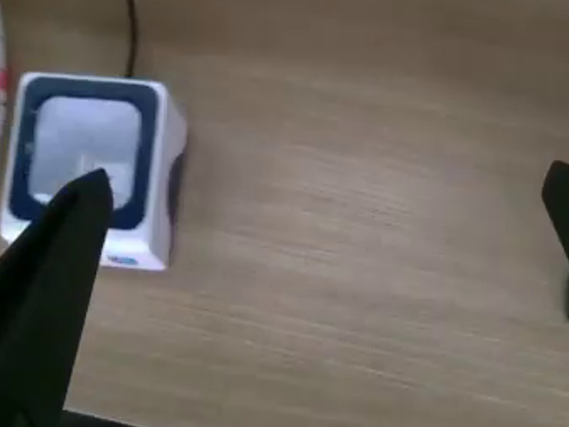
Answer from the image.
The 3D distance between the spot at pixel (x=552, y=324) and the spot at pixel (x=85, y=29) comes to 390 millimeters.
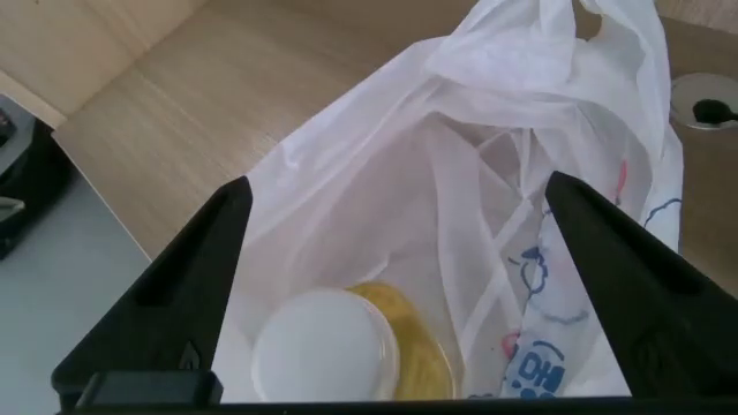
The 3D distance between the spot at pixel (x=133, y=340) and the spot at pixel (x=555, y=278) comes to 239 millimeters.
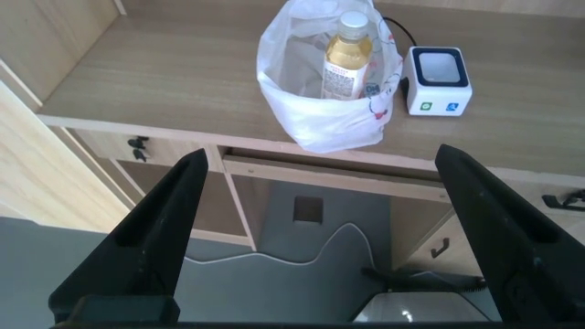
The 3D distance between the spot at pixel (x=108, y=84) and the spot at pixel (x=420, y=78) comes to 563 millimeters.
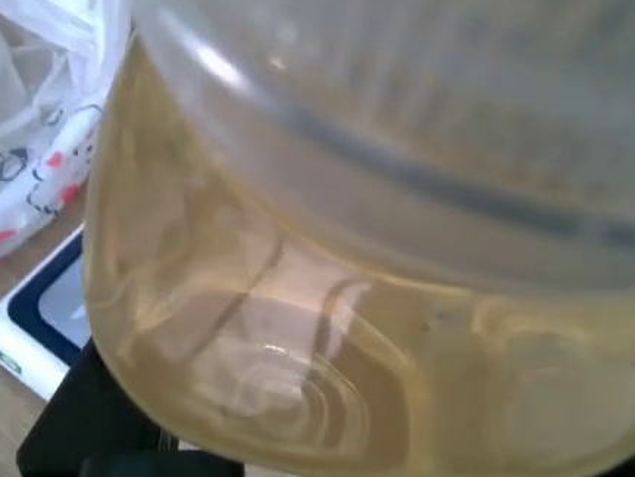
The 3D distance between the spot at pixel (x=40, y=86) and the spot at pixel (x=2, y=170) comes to 83 millimeters.
